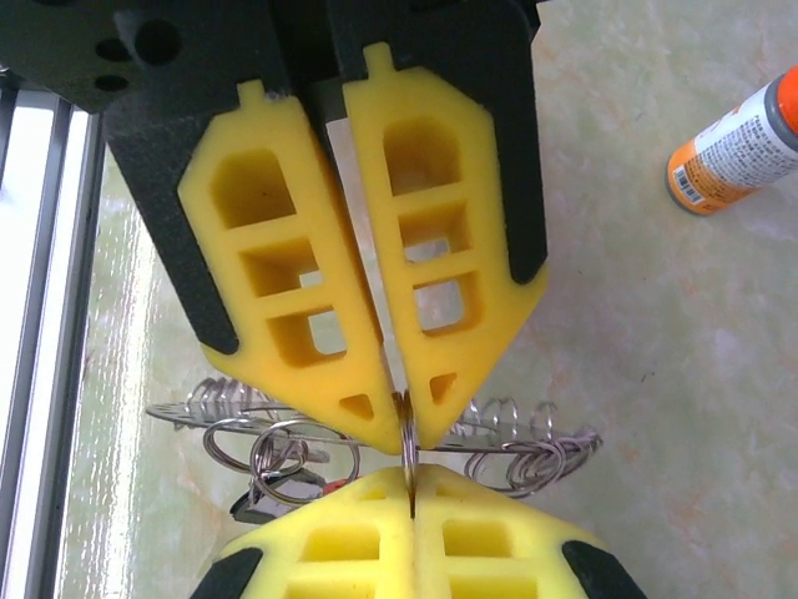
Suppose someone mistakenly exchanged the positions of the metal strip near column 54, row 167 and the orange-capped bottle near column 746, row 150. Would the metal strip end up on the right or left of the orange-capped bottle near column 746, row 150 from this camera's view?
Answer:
right
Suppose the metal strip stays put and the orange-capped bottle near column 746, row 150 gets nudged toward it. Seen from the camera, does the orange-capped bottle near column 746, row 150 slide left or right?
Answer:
left
